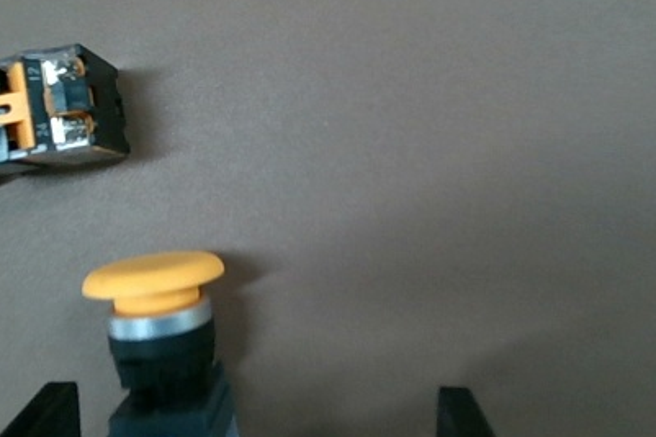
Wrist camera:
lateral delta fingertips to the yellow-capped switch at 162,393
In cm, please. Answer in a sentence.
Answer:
The lateral offset of the yellow-capped switch at 162,393 from the gripper fingertips is 2.8 cm to the left.
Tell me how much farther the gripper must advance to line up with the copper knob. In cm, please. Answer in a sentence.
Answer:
I can't spot any copper knob.
